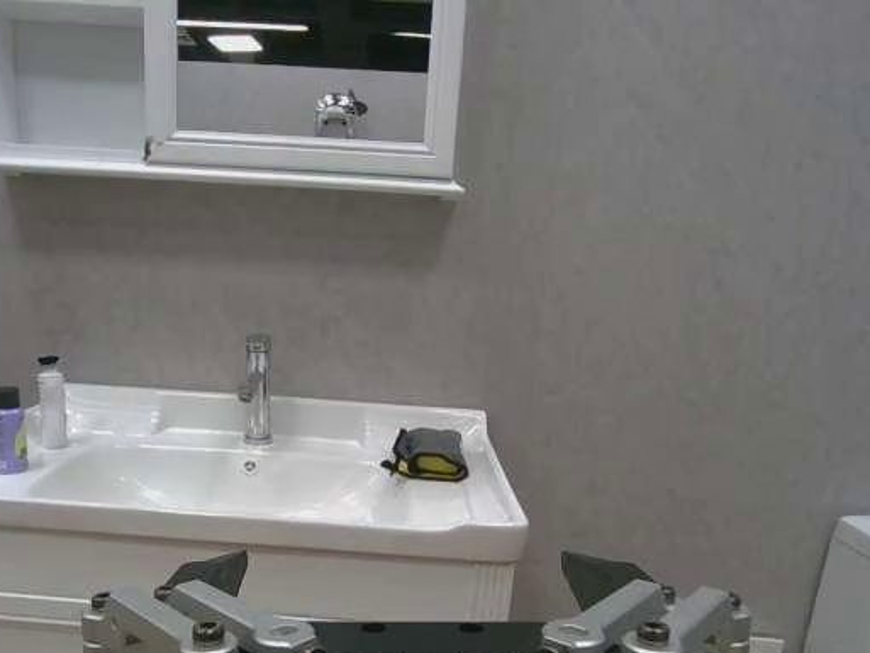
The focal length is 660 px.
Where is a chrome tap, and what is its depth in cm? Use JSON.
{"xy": [255, 394], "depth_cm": 108.8}
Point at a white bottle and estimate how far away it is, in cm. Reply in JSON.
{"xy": [51, 380], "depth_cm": 101.0}
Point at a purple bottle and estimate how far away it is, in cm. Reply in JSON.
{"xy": [5, 419], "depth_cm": 89.2}
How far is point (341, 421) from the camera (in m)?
1.176
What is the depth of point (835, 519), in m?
1.218
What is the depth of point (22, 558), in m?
0.782
